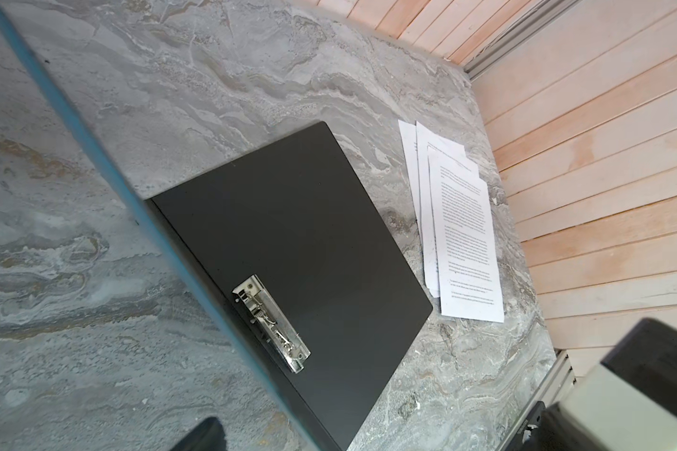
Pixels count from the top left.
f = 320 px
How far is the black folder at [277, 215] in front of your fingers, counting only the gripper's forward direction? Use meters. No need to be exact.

Around 0.28 meters to go.

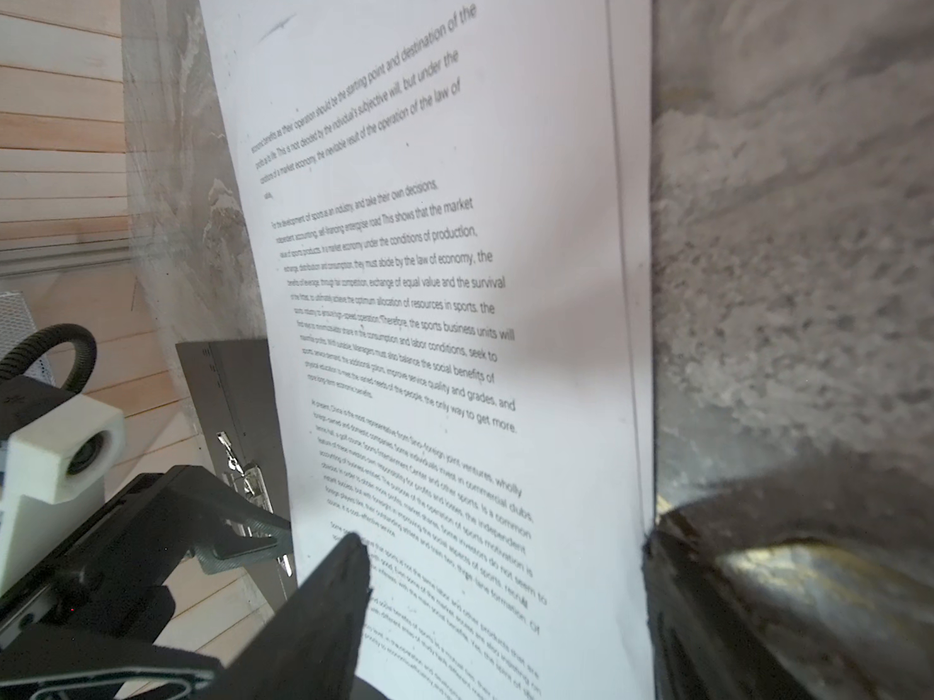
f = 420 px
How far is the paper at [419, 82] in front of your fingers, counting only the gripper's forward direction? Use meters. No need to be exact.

Around 0.06 meters to go.

